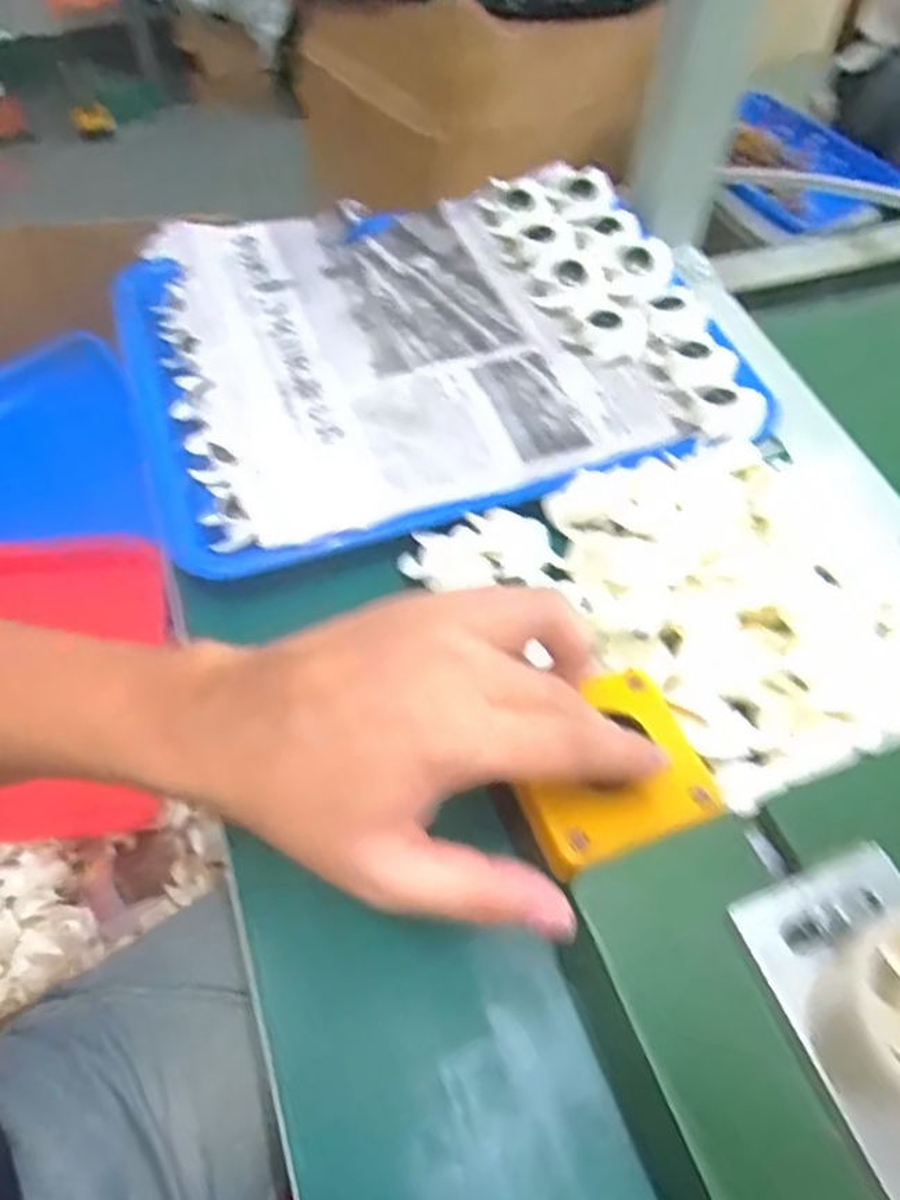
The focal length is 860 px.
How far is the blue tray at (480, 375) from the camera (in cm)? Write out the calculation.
Edge pixels: (161, 526), (753, 375)
Real span ≈ 35.4 cm
Apparent span = √((753 - 161)² + (526 - 375)²) = 611 px
Distance = focal length × real span / apparent span = 860 × 35.4 / 611 = 49.8 cm
